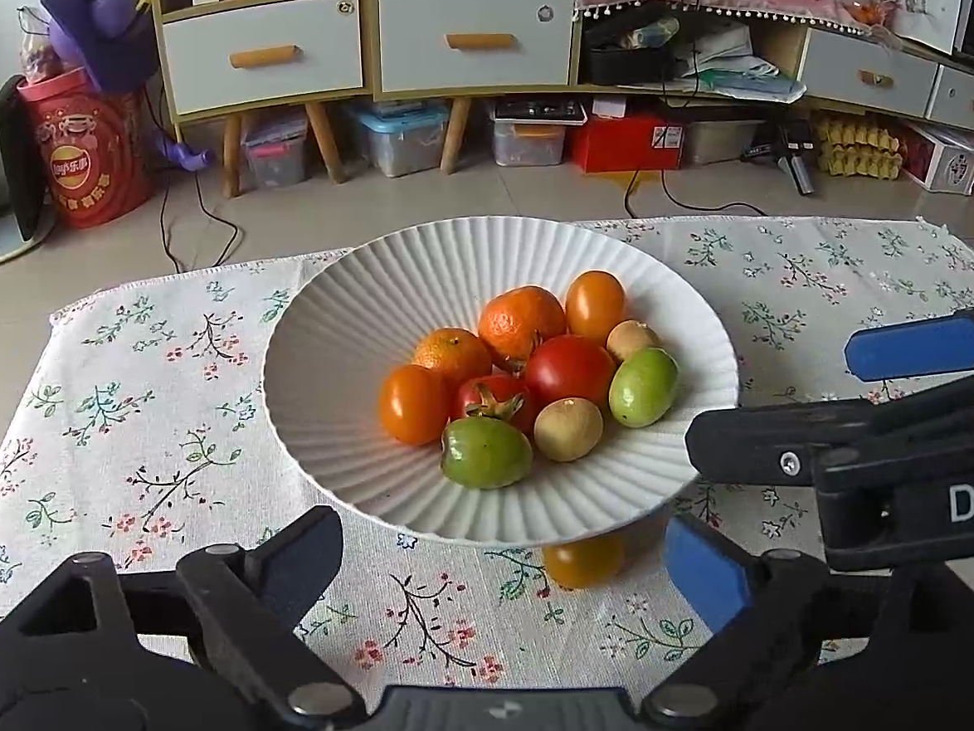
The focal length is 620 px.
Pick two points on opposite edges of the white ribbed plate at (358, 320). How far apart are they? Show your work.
True size ≈ 19.1 cm
Edge pixels: (264, 381), (737, 381)
Size in pixels = 737 − 264 = 473 px
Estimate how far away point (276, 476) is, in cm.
24.8
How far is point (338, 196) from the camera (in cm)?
107.0
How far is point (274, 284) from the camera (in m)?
0.341
